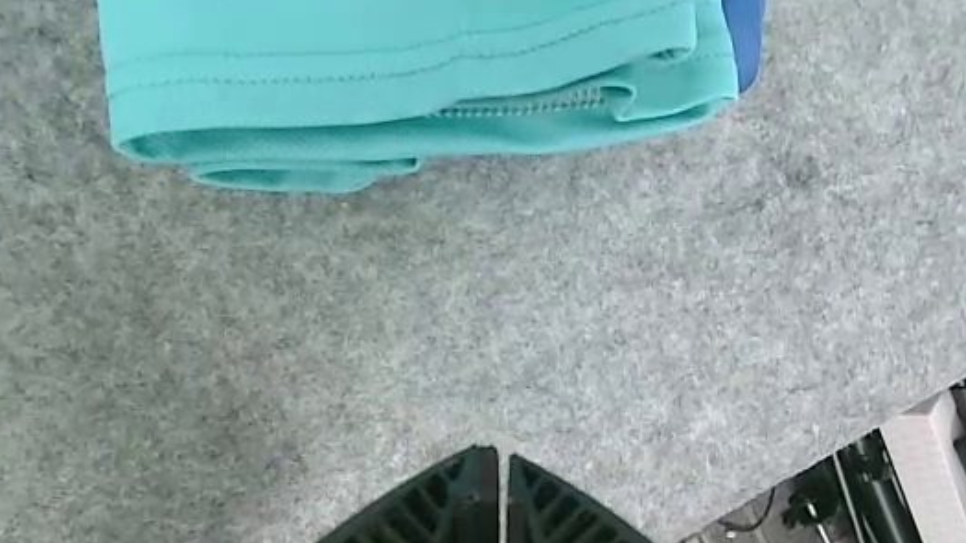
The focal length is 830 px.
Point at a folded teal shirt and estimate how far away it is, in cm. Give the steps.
Position in the image: (394, 24)
Opposite edges: (102, 44), (760, 44)
Size in the image = 760 − 102 = 658 px
True size ≈ 16.3 cm
Distance = focal length × true size ÷ size in the image = 830 × 16.3 ÷ 658 = 20.6 cm
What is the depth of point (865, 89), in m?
0.296
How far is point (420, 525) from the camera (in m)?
0.116
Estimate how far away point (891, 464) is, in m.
1.133
